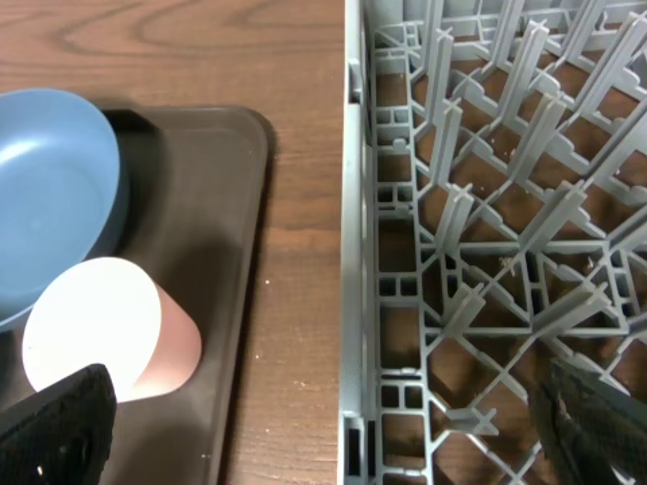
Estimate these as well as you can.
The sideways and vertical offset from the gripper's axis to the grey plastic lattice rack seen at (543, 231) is 130 mm right and 28 mm down.
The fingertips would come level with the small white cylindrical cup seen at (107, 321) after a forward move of 114 mm.
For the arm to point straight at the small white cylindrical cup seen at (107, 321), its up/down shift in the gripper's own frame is 60 mm down.
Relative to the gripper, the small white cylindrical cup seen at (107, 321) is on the left.
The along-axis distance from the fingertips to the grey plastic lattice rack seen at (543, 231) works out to 160 mm.
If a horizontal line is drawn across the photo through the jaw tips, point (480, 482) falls below it.
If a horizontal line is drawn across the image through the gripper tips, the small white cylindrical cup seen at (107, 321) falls above it.
